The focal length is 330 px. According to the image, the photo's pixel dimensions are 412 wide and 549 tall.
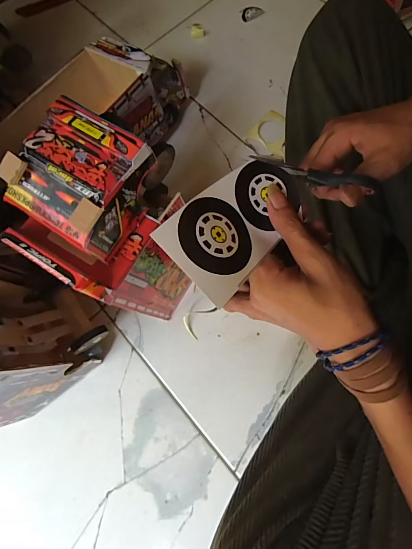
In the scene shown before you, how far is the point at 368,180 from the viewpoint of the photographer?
0.255 m

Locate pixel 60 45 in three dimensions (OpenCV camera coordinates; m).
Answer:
(-0.335, -0.543, 0.740)

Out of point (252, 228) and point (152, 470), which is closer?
point (252, 228)

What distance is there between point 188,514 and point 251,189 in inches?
18.92

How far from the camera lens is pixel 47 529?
0.553 meters

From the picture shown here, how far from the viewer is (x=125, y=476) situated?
55.2 centimetres

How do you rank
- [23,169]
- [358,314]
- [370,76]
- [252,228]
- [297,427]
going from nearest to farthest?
[358,314] < [252,228] < [23,169] < [297,427] < [370,76]

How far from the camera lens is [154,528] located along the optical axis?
53.2 cm

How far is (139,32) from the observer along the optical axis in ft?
2.375

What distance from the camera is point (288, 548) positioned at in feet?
0.880

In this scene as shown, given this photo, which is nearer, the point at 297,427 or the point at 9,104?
the point at 297,427

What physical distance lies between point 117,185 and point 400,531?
1.147ft

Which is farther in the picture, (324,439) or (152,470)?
(152,470)

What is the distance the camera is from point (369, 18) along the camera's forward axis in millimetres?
361

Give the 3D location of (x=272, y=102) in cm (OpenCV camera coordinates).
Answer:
(14.0, -36.5, 63.5)

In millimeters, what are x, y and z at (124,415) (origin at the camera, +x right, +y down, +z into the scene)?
(-117, 205, 572)

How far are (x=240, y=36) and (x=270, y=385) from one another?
72.1 cm

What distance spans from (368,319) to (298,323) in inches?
1.93

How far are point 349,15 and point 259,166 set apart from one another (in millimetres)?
299

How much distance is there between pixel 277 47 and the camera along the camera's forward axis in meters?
0.660

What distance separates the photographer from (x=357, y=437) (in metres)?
0.312

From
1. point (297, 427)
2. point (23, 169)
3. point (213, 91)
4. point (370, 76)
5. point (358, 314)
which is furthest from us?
point (213, 91)

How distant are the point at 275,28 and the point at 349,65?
16.65 inches
